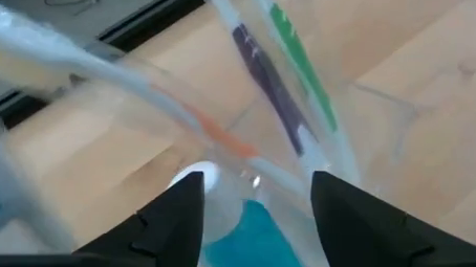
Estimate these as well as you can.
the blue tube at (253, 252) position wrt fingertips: left: 0.0 cm; down: 2.8 cm; forward: 0.0 cm
